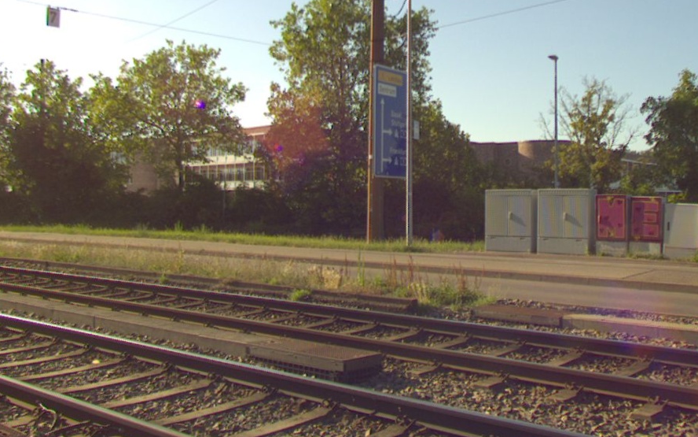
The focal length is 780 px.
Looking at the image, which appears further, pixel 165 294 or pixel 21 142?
pixel 21 142

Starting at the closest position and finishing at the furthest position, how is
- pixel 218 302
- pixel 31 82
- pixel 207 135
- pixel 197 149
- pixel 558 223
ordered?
pixel 218 302
pixel 558 223
pixel 197 149
pixel 207 135
pixel 31 82

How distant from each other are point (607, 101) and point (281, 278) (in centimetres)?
4124

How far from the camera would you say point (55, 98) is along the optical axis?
5865 centimetres

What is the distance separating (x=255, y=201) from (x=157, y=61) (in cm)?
983

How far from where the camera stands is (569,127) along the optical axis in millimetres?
46775

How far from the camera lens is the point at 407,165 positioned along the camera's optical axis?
25.7 meters

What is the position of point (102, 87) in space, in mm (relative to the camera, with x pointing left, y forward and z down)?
(14607, 46388, -7572)

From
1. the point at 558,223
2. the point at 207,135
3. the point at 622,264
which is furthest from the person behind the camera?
the point at 207,135

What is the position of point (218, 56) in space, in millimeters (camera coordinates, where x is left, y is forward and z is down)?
(8211, 49014, -9920)

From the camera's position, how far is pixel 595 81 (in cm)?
4828

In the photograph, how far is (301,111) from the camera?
1731 inches

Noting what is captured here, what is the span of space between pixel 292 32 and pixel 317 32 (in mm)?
1426

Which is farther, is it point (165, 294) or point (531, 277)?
point (531, 277)

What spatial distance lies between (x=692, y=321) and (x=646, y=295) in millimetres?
4005

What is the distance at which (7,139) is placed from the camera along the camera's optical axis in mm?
62131

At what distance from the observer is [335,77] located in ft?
132

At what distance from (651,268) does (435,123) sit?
30179mm

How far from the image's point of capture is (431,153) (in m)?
42.8

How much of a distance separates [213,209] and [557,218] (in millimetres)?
30717

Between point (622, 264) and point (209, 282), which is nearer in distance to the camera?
point (209, 282)

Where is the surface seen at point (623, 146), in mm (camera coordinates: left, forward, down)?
(-16939, 48077, -4305)

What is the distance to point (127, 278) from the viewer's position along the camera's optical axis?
580 inches
